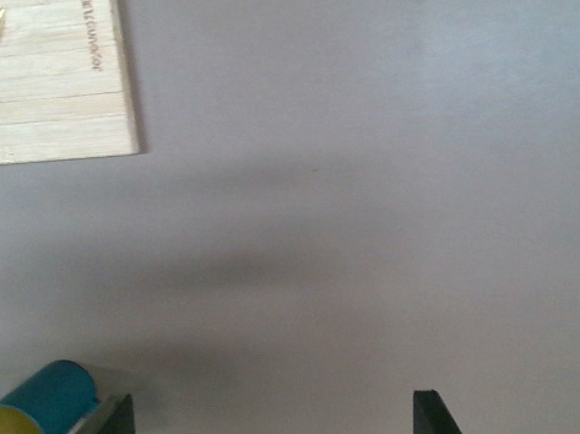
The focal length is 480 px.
distance from camera to the spot at pixel (391, 278) (inches) ... 19.4
measured distance the spot at pixel (177, 288) to the spot at pixel (391, 278) (inches) ... 9.4
depth at the spot at pixel (216, 419) (inches) ... 22.4
line length the spot at pixel (126, 33) to the spot at pixel (319, 72) (inches) ... 7.9
3D dist the spot at pixel (401, 95) to the spot at pixel (216, 419) (inches) ... 16.8
deeper object, the spot at pixel (177, 288) vs the spot at pixel (319, 72) ... spot at pixel (177, 288)
the spot at pixel (126, 33) observed depth (inches) ... 19.2
